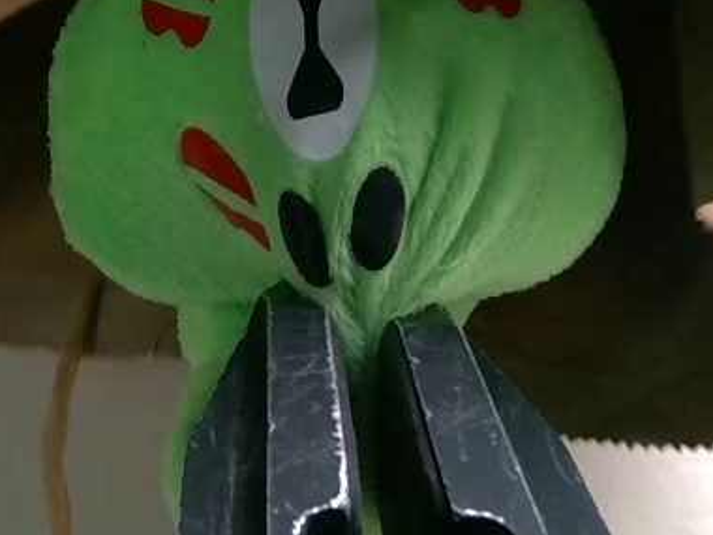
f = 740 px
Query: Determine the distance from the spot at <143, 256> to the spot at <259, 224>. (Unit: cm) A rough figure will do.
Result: 2 centimeters.
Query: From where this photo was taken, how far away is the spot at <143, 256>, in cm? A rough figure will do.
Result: 9 centimeters.
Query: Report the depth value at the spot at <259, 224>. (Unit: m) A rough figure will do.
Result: 0.09 meters.
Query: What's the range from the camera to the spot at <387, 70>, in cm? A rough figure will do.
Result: 9 centimeters.
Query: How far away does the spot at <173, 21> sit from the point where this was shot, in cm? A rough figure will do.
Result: 9 centimeters.
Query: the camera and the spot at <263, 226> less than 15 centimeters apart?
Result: Yes.
